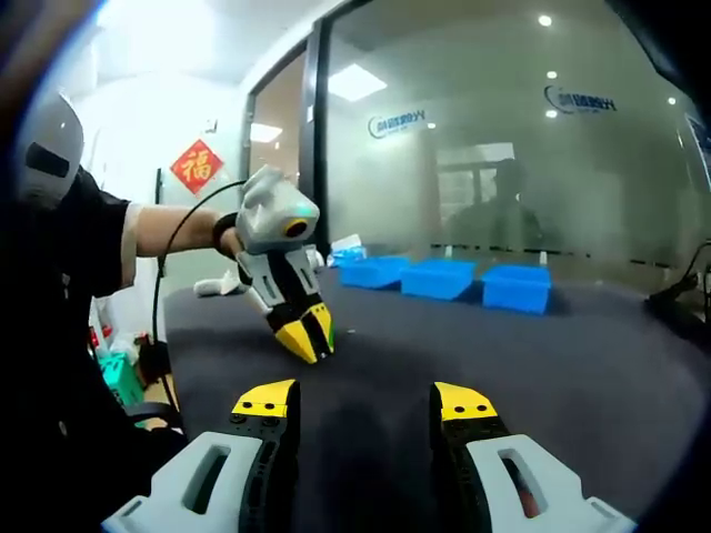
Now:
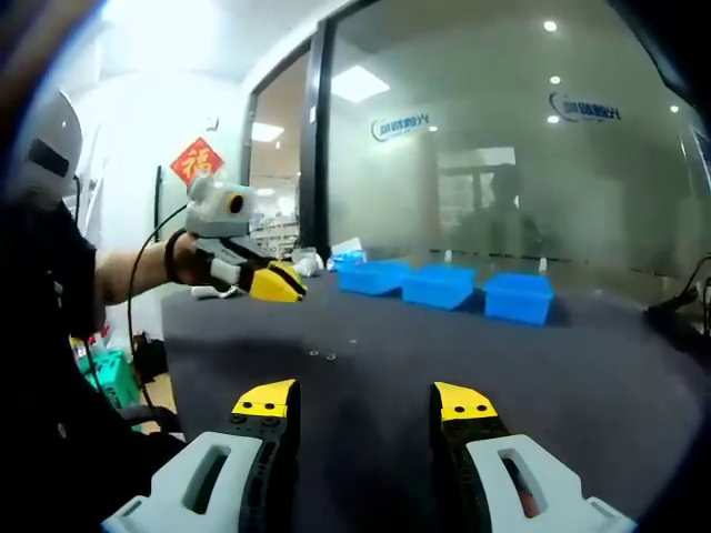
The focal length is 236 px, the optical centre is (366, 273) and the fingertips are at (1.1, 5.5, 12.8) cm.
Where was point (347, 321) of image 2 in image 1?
[347, 314]
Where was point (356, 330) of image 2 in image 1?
[355, 322]
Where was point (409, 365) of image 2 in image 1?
[408, 360]
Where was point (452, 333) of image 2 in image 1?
[451, 324]
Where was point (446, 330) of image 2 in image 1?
[445, 321]
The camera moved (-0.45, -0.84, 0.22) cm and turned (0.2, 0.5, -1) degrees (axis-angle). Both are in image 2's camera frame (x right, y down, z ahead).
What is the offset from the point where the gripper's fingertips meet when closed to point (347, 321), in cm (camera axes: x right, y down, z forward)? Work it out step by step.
Match in image 1: (347, 314)
Lens distortion: small
Corrected for the turn = (347, 314) rotated by (-0.2, -0.5, 1) degrees = (344, 315)
Shift in y = 315 − 321 = -6 px, too small to triangulate
Depth by eye ≈ 36.5 cm
Right of the camera = (x − centre x) × depth ÷ focal length = (347 − 366) × 36.5 ÷ 236 = -2.9 cm
Down from the camera = (y − centre y) × depth ÷ focal length = (321 − 273) × 36.5 ÷ 236 = 7.4 cm
From the fingertips = (right, down, depth) − fingertips = (-2.9, 7.4, 36.5) − (1.1, 5.5, 12.8) = (-4.0, 1.9, 23.7) cm
Between the fingers? no
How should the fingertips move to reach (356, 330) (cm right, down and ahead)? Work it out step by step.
Match in image 1: (355, 322)
Lens distortion: small
Corrected for the turn = (355, 322) rotated by (-0.2, -0.5, 1) degrees = (352, 323)
Shift in y = 323 − 330 = -7 px, too small to triangulate
Depth by eye ≈ 33.1 cm
Right of the camera = (x − centre x) × depth ÷ focal length = (356 − 366) × 33.1 ÷ 236 = -1.4 cm
Down from the camera = (y − centre y) × depth ÷ focal length = (330 − 273) × 33.1 ÷ 236 = 8.0 cm
From the fingertips = (right, down, depth) − fingertips = (-1.4, 8.0, 33.1) − (1.1, 5.5, 12.8) = (-2.5, 2.5, 20.3) cm
Between the fingers? no
